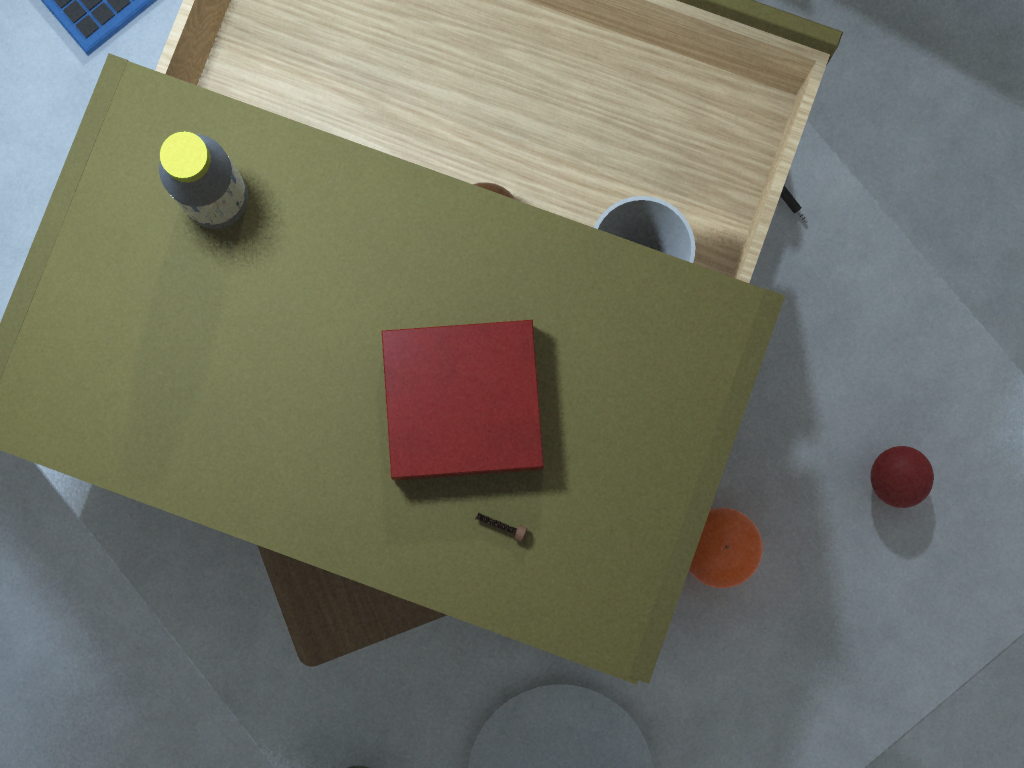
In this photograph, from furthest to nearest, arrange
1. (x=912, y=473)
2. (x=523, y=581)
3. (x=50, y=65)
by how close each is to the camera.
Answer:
1. (x=50, y=65)
2. (x=912, y=473)
3. (x=523, y=581)

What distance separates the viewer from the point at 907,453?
1582mm

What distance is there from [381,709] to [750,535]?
1.221ft

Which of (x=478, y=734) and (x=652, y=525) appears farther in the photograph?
(x=478, y=734)

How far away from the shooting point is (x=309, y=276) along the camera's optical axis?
123.0 centimetres

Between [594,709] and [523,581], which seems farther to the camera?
[594,709]

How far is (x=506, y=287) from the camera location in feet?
4.03

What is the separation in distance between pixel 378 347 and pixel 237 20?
331 mm

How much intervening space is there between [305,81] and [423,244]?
226 millimetres

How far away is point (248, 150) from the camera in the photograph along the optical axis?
1240 mm

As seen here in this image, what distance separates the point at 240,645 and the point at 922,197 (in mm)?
1193

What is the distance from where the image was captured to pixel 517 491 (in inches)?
47.75

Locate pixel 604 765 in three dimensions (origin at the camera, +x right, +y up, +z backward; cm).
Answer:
(8.4, -34.7, -159.5)

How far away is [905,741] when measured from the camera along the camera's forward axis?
2268mm

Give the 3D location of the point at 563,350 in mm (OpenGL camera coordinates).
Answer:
(36, 23, -1224)

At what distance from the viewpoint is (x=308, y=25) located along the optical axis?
1.38 metres

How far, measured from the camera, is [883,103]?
2.36 metres
